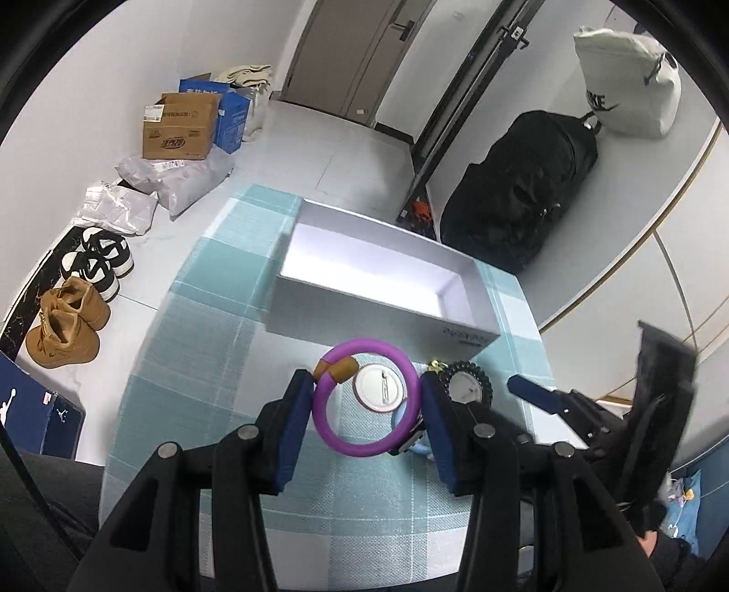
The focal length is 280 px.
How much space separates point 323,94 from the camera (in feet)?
6.017

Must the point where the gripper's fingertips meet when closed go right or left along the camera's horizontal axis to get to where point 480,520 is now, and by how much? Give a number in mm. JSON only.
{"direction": "right", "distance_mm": 25}

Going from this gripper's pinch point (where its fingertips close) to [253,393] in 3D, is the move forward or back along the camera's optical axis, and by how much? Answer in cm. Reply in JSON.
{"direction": "forward", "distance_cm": 4.4}

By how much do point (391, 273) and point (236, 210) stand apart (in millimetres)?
182

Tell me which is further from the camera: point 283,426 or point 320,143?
point 320,143

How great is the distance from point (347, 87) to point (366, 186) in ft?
4.322

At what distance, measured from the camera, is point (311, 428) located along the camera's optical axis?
0.575ft

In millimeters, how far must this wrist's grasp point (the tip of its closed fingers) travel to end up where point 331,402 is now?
74

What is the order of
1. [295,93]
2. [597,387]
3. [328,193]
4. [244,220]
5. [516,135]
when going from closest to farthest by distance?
[244,220] → [516,135] → [597,387] → [328,193] → [295,93]

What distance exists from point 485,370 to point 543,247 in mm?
430

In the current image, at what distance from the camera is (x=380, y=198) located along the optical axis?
1296 mm

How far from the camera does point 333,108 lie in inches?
76.45

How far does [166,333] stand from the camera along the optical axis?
0.550ft

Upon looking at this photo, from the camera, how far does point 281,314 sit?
0.189 m

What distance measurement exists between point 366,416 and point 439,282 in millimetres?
170

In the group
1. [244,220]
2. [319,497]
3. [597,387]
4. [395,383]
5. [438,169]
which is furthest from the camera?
[438,169]

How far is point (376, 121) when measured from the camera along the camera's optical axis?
2.029 m

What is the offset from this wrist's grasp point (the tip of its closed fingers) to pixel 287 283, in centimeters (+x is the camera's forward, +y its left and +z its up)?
(3.5, 4.7, 5.1)

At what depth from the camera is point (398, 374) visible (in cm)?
22.8

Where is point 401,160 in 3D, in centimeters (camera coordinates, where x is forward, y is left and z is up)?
(179.1, -26.8, 107.0)

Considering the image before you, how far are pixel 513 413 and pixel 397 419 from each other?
14.0 cm

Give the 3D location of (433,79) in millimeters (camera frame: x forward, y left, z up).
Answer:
(1653, -568, 1878)

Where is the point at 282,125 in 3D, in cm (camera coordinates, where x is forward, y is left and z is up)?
(149.0, 53.2, 120.5)

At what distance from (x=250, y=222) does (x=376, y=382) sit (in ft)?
0.670

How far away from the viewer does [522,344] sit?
0.322m

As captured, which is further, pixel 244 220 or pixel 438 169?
pixel 438 169
